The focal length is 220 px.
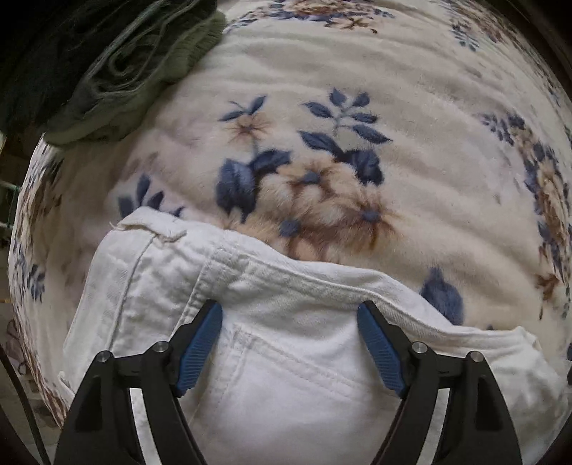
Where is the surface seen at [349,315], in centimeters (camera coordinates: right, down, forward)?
(3.6, 4.2, 11.7)

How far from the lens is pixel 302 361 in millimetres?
110

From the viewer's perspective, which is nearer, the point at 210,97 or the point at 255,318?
the point at 255,318

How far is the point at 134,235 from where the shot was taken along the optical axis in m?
0.131

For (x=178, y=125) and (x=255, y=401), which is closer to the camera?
(x=255, y=401)

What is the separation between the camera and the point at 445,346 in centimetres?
10.0

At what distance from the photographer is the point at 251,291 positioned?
0.120 meters

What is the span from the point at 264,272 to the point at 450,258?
0.403 feet

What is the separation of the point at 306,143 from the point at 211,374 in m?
0.170

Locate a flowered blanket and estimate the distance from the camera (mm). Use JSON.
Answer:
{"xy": [411, 150], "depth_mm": 139}

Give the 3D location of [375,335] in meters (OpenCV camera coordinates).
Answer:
(0.043, 0.045, 0.092)

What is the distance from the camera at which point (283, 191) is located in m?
0.146

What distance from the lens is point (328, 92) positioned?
0.159 m

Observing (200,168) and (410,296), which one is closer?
(410,296)

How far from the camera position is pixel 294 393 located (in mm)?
104

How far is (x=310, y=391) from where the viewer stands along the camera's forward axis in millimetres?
104

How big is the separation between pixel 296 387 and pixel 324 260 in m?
0.079

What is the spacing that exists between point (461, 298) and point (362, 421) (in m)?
0.104
